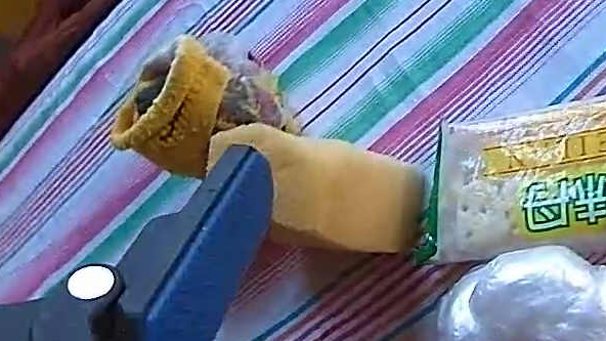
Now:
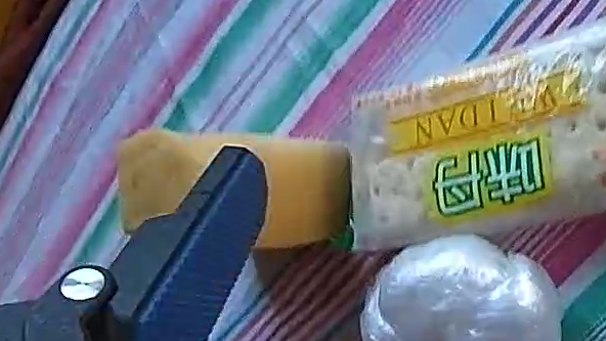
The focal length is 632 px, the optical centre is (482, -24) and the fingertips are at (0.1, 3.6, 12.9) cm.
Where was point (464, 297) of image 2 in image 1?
[561, 294]
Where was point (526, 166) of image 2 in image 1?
out of view
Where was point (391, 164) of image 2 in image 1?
[481, 185]
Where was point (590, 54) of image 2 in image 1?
out of view
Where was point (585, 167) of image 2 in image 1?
out of view
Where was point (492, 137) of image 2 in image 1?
[582, 168]
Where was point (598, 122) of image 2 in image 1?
out of view
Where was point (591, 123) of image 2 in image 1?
out of view
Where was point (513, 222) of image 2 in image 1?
[592, 241]
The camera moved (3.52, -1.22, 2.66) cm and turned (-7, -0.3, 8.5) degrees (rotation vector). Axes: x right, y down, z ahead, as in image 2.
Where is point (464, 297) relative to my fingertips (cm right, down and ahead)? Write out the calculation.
Match in image 1: (561, 294)
Lens distortion: too large to triangulate
Depth ~ 12.7 cm
Right of the camera ~ -0.4 cm
Down from the camera ~ 7.1 cm
From the fingertips = (right, down, depth) - fingertips = (-0.4, 7.1, 12.7) - (0.1, 3.6, 12.9) = (-0.5, 3.5, -0.2) cm
Between the fingers? no
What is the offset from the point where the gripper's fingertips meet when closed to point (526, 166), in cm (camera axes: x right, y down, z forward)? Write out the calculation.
Match in image 1: out of view, so can't triangulate
Depth ~ 15.2 cm
Right of the camera = (x - centre x) * depth / focal length = (526 - 482) * 15.2 / 632 = 1.1 cm
Down from the camera = (y - centre y) * depth / focal length = (166 - (-24)) * 15.2 / 632 = 4.6 cm
From the fingertips = (right, down, depth) - fingertips = (1.1, 4.6, 15.2) - (0.1, 3.6, 12.9) = (1.0, 1.0, 2.3) cm
Between the fingers? no
